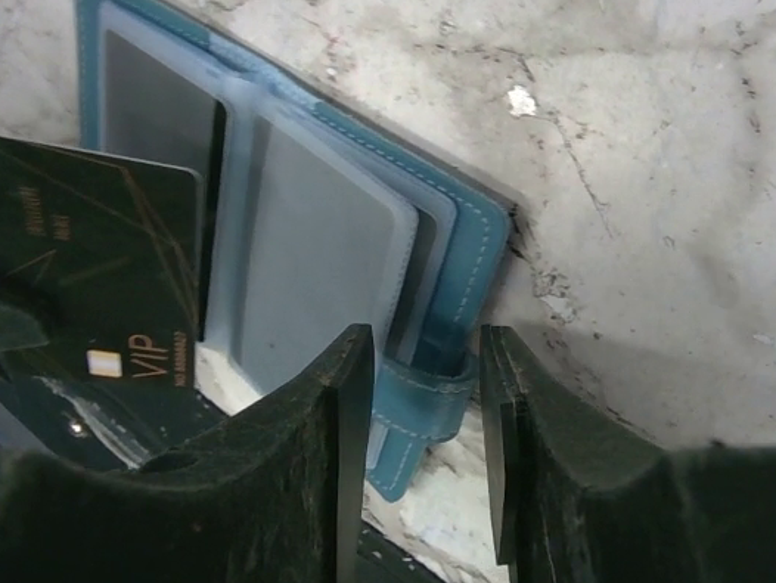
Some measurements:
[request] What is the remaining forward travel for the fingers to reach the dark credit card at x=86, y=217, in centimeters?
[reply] 3.0 centimeters
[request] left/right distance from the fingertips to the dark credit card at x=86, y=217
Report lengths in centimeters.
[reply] left: 8.6 centimeters
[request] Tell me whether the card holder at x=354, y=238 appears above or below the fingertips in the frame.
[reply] above
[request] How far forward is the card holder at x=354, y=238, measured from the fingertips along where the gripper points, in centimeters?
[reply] 2.1 centimeters
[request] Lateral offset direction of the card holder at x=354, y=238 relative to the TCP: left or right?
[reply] left
